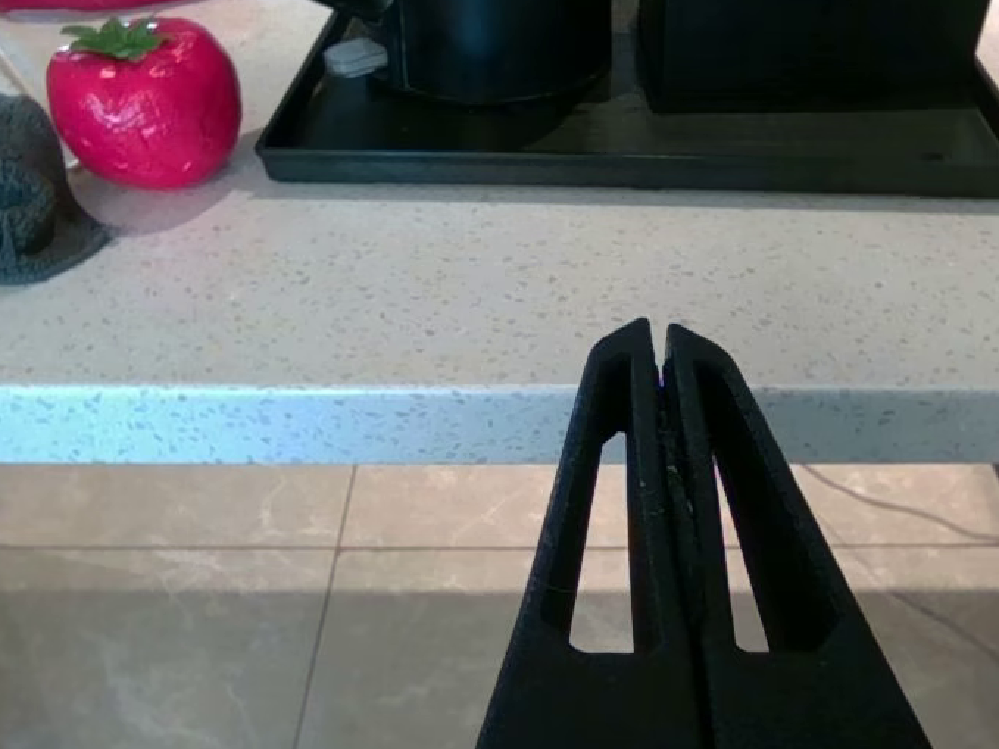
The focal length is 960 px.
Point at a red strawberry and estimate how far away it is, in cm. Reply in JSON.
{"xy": [140, 81], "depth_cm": 39.4}
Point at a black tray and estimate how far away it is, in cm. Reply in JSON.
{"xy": [937, 147], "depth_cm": 47.7}
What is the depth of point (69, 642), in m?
1.348
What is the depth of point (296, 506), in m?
1.518
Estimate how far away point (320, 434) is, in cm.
35.4
